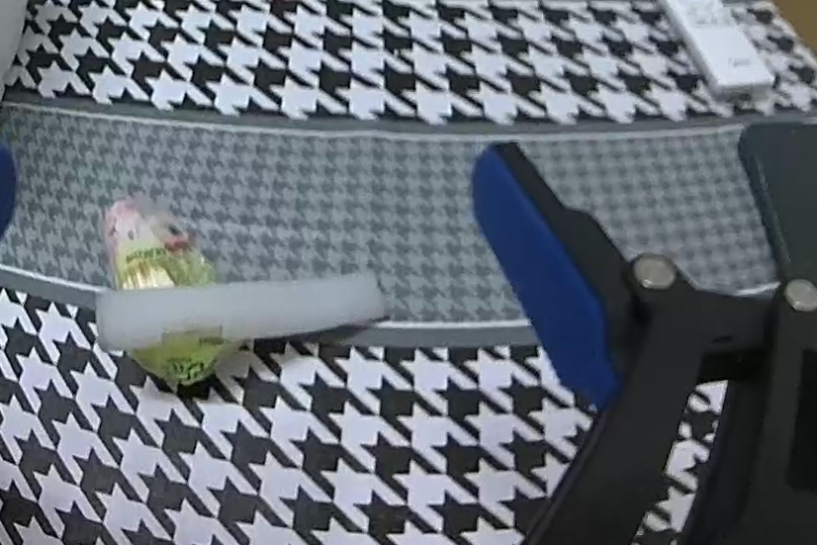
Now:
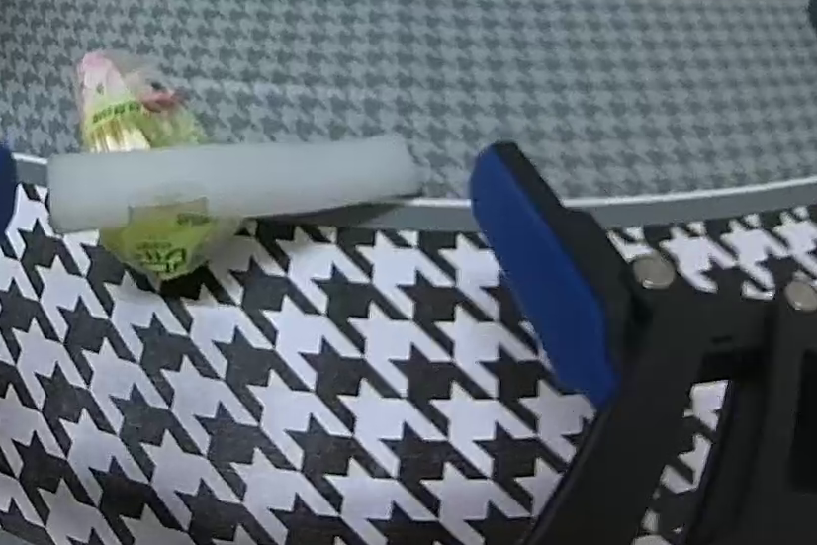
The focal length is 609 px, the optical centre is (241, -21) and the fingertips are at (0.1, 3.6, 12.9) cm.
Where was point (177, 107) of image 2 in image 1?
[190, 247]
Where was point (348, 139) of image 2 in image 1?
[329, 274]
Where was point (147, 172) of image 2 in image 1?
[176, 306]
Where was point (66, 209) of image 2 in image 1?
[116, 335]
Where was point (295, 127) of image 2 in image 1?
[285, 263]
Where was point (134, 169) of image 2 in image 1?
[165, 303]
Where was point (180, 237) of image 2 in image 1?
[200, 354]
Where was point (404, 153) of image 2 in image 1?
[374, 287]
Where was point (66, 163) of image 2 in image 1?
[113, 299]
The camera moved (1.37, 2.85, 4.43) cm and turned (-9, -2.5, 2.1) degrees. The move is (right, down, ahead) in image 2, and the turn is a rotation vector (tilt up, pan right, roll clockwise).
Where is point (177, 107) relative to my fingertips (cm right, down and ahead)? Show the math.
Match in image 1: (190, 247)
Lens distortion: large, but it mostly cancels out here
Without the rotation = (190, 247) rotated by (9, 2.5, -2.1) degrees = (226, 140)
Parallax in x = 226 - 177 = 49 px
Pixels from centre = 226 - 241 = -15 px
Depth = (focal length * move right - pixels from centre * move ahead) / parallax = (609 * 1.37 - (-15) * 4.43) / 49 = (834.33 - (-66.45)) / 49 = 900.78 / 49 = 18.4 cm
Right of the camera = (x - centre x) * depth / focal length = (177 - 241) * 18.4 / 609 = -1.9 cm
Down from the camera = (y - centre y) * depth / focal length = (107 - (-21)) * 18.4 / 609 = 3.9 cm
Offset = (right, down, depth) - fingertips = (-1.9, 3.9, 18.4) - (0.1, 3.6, 12.9) = (-2.0, 0.3, 5.5) cm
Would the fingertips close on that exact spot? no
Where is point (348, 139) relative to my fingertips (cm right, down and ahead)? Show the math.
Match in image 1: (329, 274)
Lens distortion: too large to triangulate
Estimated depth ~ 17.9 cm
Right of the camera ~ 3.2 cm
Down from the camera ~ 4.9 cm
Offset = (right, down, depth) - fingertips = (3.2, 4.9, 17.9) - (0.1, 3.6, 12.9) = (3.1, 1.3, 5.0) cm
Would the fingertips close on that exact spot? no
